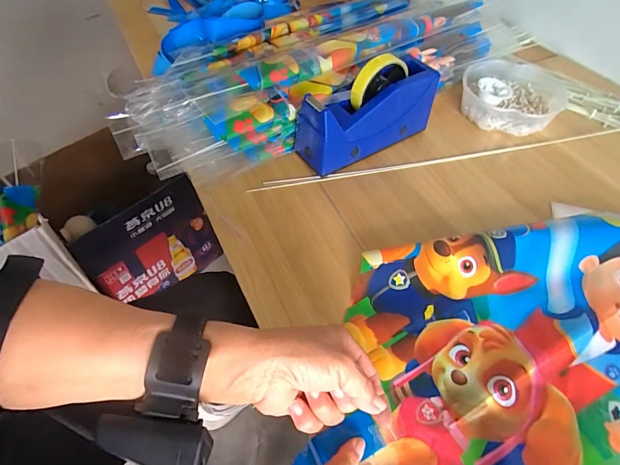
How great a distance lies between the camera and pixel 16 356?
0.207 m

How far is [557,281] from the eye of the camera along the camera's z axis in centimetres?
39.6

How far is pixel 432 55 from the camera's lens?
0.578m

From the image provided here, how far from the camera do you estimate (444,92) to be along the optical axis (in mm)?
631

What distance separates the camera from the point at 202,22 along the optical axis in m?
0.635

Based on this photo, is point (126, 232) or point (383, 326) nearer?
point (383, 326)

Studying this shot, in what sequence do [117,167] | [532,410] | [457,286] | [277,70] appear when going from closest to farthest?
[532,410], [457,286], [277,70], [117,167]

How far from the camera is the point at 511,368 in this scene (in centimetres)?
34.0

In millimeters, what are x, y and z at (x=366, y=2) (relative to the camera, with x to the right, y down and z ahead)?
(112, -456, 714)

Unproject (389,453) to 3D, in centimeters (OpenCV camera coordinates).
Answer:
(6.6, 18.4, 29.8)

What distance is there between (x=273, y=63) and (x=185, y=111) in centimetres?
13.3

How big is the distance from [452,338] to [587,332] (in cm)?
13.7

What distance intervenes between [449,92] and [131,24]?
2.214 ft

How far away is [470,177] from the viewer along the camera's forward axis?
0.510 metres

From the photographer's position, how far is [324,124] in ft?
1.429

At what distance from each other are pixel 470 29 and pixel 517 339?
1.723 feet

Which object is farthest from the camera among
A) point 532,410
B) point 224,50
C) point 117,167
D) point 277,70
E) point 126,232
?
point 117,167

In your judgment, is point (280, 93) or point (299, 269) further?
point (280, 93)

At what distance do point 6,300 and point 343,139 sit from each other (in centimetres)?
37.2

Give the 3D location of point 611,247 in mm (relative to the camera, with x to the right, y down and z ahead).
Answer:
(346, 18, 413)

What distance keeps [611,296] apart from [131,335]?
467mm

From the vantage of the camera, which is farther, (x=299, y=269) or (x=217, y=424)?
(x=217, y=424)

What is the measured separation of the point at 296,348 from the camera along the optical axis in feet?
0.820
